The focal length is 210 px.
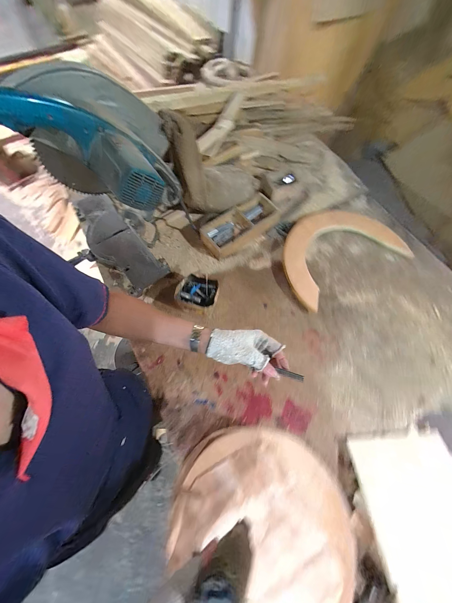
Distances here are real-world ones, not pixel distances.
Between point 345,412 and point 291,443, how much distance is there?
0.830 ft

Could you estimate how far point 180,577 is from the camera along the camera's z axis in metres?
0.257

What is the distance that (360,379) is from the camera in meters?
0.626

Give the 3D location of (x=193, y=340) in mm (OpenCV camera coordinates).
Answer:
(-61, 72, 394)

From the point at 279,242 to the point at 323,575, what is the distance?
801mm

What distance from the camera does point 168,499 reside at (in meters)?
1.062

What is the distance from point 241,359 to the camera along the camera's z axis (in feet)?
1.235

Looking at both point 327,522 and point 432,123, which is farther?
point 432,123

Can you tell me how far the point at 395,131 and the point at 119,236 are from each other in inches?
50.53

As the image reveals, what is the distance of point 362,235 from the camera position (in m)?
0.768

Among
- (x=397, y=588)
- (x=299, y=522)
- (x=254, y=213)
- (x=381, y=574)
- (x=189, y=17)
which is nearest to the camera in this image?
(x=299, y=522)

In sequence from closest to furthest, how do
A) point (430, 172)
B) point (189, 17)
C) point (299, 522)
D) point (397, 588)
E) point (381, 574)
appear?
point (299, 522)
point (397, 588)
point (381, 574)
point (430, 172)
point (189, 17)

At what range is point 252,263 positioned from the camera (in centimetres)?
76.1

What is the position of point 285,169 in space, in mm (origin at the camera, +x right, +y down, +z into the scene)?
(253, -558, 899)

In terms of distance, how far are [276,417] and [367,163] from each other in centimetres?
136.3

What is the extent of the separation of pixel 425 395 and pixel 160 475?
3.972ft

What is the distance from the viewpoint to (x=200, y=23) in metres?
1.814

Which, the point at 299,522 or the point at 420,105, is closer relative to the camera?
the point at 299,522

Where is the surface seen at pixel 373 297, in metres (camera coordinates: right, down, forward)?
(0.478, -0.014, 0.690)

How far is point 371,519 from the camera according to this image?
0.477 m

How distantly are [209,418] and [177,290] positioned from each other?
0.374m

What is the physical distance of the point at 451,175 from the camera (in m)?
1.031

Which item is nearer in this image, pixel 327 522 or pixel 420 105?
pixel 327 522
